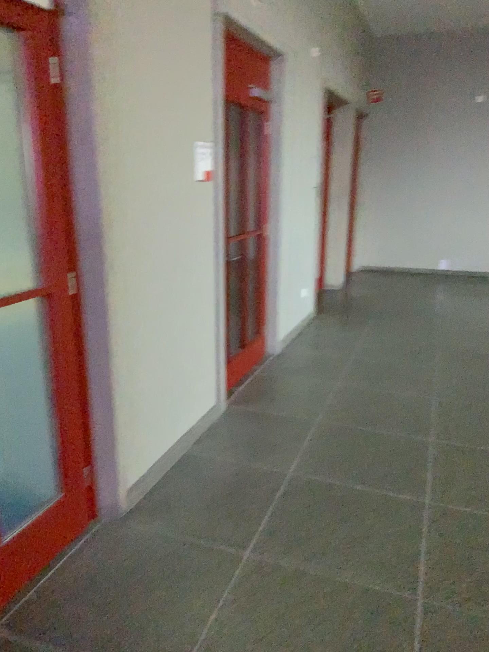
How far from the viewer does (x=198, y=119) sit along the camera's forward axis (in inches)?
121

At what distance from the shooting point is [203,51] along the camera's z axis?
3084 millimetres

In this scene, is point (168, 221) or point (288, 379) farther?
point (288, 379)

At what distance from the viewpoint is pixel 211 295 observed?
11.3ft

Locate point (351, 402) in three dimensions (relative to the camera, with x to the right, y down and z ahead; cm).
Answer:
(76, 59, 379)

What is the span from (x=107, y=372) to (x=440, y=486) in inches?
69.5

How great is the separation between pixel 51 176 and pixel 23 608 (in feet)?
5.20

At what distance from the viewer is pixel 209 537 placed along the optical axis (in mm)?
2357

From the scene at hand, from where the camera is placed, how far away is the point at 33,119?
74.3 inches

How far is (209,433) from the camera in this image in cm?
335

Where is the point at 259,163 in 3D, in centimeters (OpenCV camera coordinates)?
(13, -124, 430)

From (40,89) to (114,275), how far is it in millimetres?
792

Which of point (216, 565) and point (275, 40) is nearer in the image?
point (216, 565)

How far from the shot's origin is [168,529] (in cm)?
241

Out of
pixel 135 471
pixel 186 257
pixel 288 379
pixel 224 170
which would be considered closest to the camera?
pixel 135 471

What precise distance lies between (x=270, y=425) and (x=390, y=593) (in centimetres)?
150

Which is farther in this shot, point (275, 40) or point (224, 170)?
point (275, 40)

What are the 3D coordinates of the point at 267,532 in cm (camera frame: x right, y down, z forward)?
(11, 95, 240)

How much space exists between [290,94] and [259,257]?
1.49m

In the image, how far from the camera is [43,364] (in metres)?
2.05

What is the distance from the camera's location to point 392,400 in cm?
381

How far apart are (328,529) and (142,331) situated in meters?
1.27

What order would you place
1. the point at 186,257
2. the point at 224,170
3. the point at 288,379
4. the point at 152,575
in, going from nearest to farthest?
the point at 152,575, the point at 186,257, the point at 224,170, the point at 288,379
